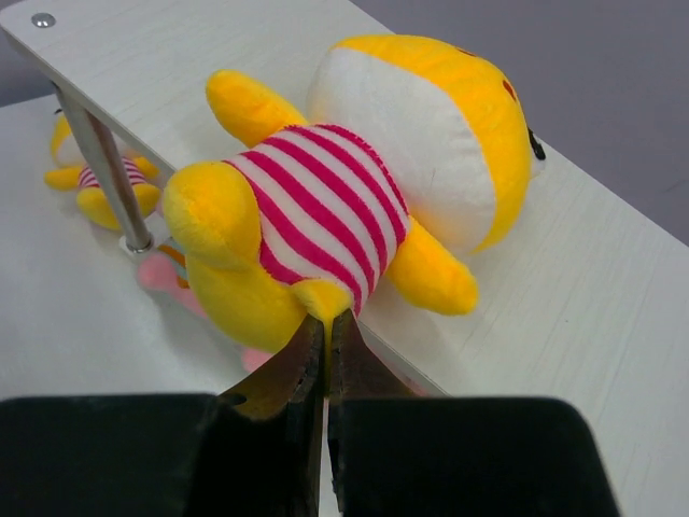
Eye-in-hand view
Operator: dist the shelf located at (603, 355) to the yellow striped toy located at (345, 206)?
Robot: It's about 184 millimeters.
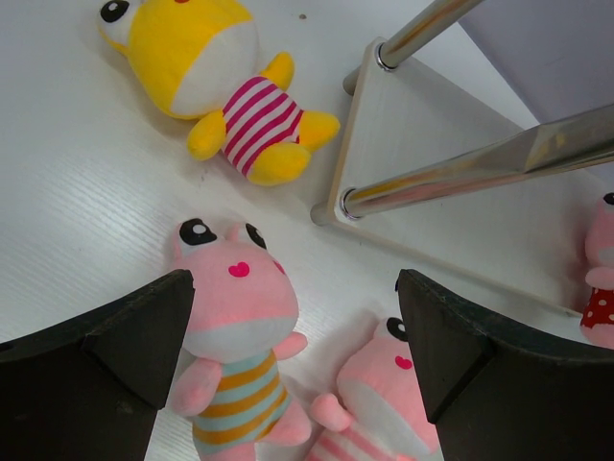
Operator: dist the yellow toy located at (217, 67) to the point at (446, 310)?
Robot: It's about 262 millimeters.
